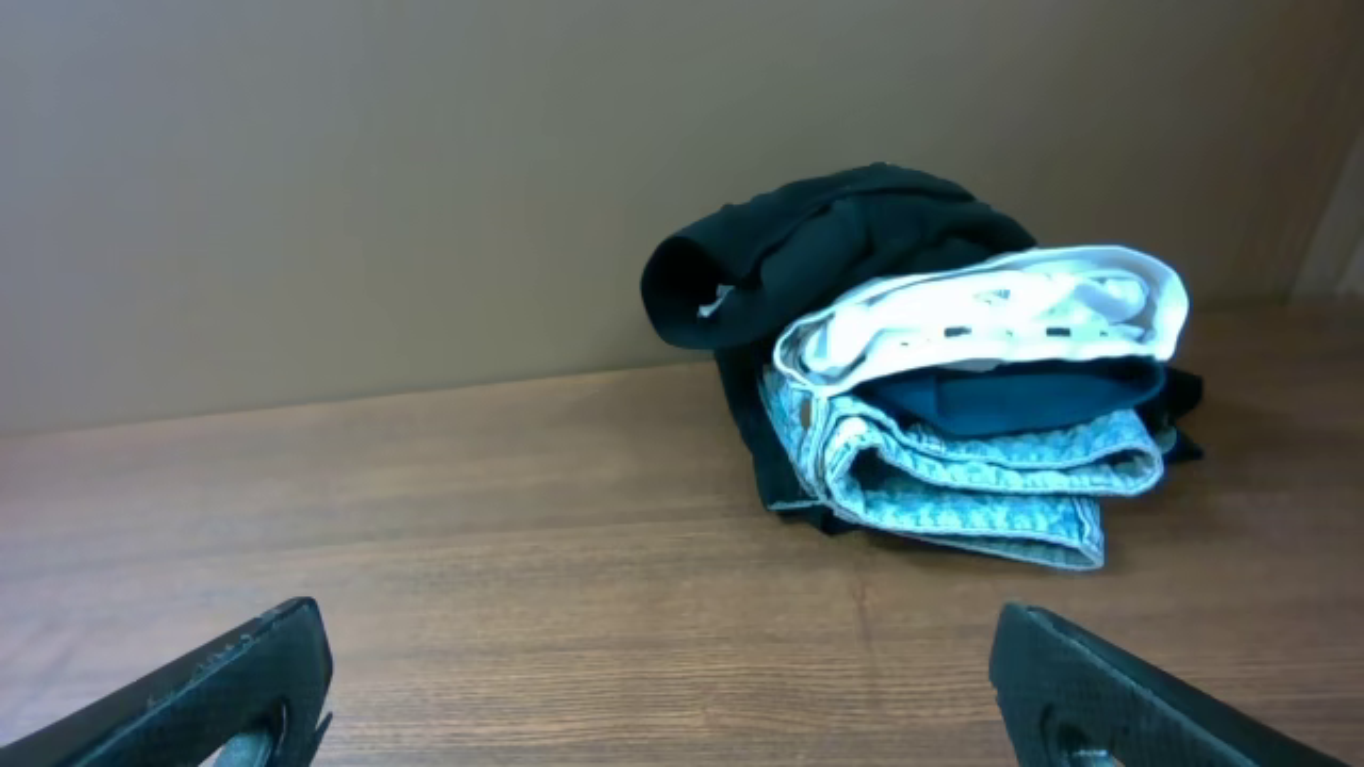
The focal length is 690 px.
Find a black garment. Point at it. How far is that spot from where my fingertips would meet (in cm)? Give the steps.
Where the fingertips would meet: pixel (673, 635), depth ~ 9.5 cm
Black garment: pixel (868, 222), depth ~ 39.3 cm
Forward = object depth - fingertip depth = 39.3 - 9.5 = 29.8 cm
Right of the fingertips ~ 11.0 cm
Down from the fingertips ~ -12.5 cm
Straight-line distance = sqrt(forward**2 + right**2 + down**2) = sqrt(29.8**2 + 11.0**2 + (-12.5)**2) = 34.1 cm
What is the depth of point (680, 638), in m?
0.338
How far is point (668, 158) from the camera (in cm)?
54.6
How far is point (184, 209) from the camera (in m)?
0.577
